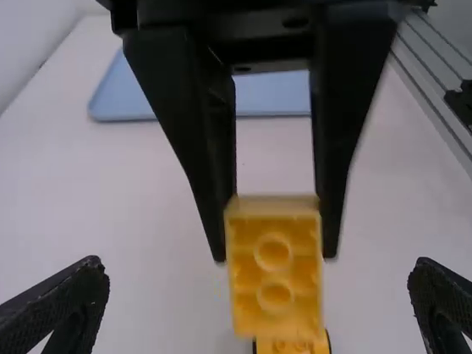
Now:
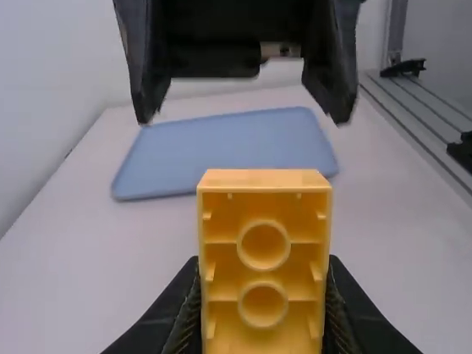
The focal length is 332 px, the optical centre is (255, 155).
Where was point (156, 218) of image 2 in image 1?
[136, 144]
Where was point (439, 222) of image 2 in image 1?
[425, 172]
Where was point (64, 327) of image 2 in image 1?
[40, 248]
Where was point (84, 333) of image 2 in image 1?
[60, 255]
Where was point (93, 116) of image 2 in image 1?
[69, 24]
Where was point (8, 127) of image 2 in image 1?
out of view
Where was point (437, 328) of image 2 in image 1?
[407, 274]
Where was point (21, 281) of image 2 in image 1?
out of view
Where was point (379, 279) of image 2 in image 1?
[358, 223]
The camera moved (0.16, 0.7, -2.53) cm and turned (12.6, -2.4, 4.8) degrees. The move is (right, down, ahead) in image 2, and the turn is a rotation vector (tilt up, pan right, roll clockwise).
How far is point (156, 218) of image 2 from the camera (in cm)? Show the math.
Same point in image 1: (136, 144)
Lens distortion: small
Corrected for the turn = (136, 144) rotated by (-12.6, 2.4, -4.8) degrees = (152, 227)
Shift in y = 227 - 218 = 9 px, too small to triangulate
Depth by eye ≈ 48.9 cm
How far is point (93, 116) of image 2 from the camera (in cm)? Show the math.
Same point in image 1: (69, 24)
Lens distortion: small
Corrected for the turn = (69, 24) rotated by (-12.6, 2.4, -4.8) degrees = (90, 119)
Shift in x = 90 - 93 = -3 px, too small to triangulate
Depth by eye ≈ 83.9 cm
